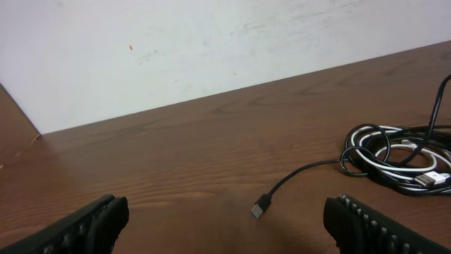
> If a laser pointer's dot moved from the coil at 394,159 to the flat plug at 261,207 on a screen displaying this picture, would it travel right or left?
Left.
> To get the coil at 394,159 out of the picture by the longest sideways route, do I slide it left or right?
Left.
